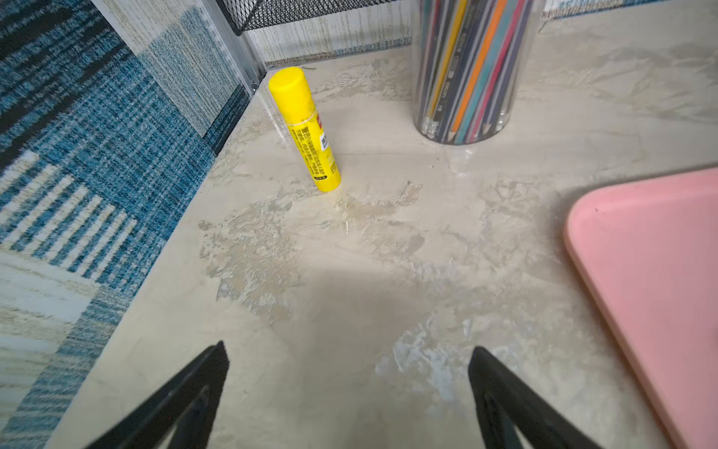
A grasp on the yellow glue stick requires a jaw opening of about 2.3 centimetres.
Judging from the image, the yellow glue stick is about 9.6 centimetres long.
The pencil cup is at a depth of 17.3 centimetres.
The range from the camera to the yellow glue stick is 17.6 centimetres.
